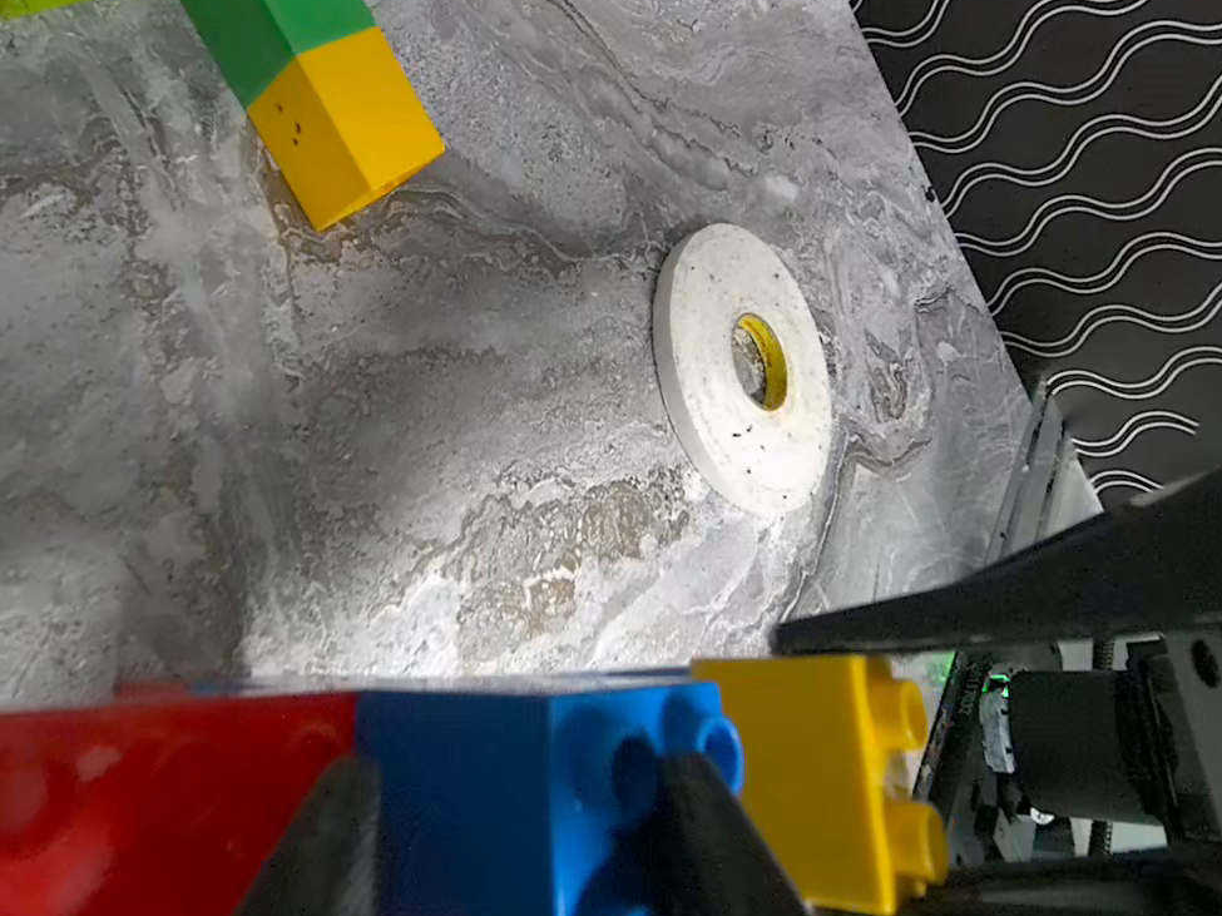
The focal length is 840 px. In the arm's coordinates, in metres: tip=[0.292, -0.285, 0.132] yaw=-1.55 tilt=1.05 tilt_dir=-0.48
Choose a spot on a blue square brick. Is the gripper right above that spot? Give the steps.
Blue square brick: pixel (510, 870)
Spot straight below the gripper: (523, 808)
Error right in the image ≈ -0.007 m
Error up in the image ≈ -0.004 m
Image right, in the arm's axes = (cos(yaw), sin(yaw)) = (cos(-1.55), sin(-1.55)) = (0.021, -1.000)
Image up, in the arm's axes = (-sin(yaw), cos(yaw)) = (1.000, 0.021)
Move = error right × image right + error up × image up = -0.007 × (0.021, -1.000) + (-0.004) × (1.000, 0.021) = (-0.004, 0.007) m
Goal = tip + move = (0.292, -0.285) + (-0.004, 0.007) = (0.288, -0.278) m
Distance to move = √((-0.004)² + 0.007²) = 0.008 m
Lined up (within 0.02 m)? 0.008 < 0.02, so yes
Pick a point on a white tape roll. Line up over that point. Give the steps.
White tape roll: pixel (746, 370)
Spot straight below the gripper: (523, 808)
Error right in the image ≈ 0.235 m
Error up in the image ≈ 0.141 m
Image right, in the arm's axes = (cos(yaw), sin(yaw)) = (cos(-1.55), sin(-1.55)) = (0.021, -1.000)
Image up, in the arm's axes = (-sin(yaw), cos(yaw)) = (1.000, 0.021)
Move = error right × image right + error up × image up = 0.235 × (0.021, -1.000) + 0.141 × (1.000, 0.021) = (0.146, -0.232) m
Goal = tip + move = (0.292, -0.285) + (0.146, -0.232) = (0.438, -0.517) m
Distance to move = √(0.146² + (-0.232)²) = 0.274 m
Already lined up (within 0.02 m)? 0.274 ≥ 0.02, so no
